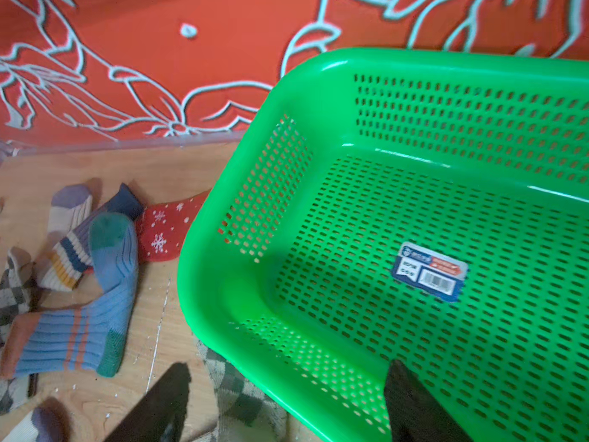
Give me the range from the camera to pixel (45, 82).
Looks like 43 cm.
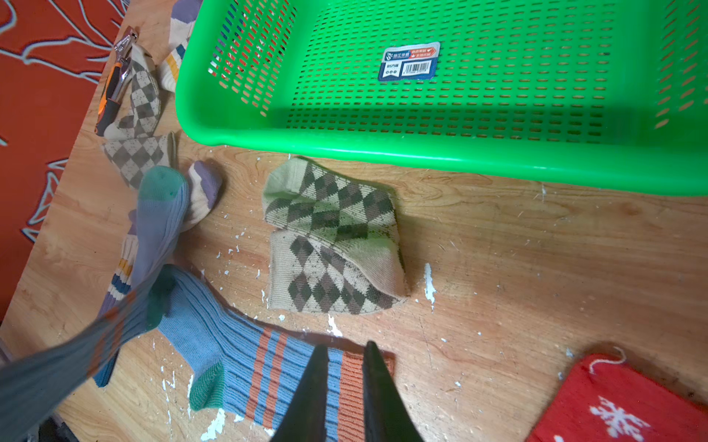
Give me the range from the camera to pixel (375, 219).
Looks like 21 cm.
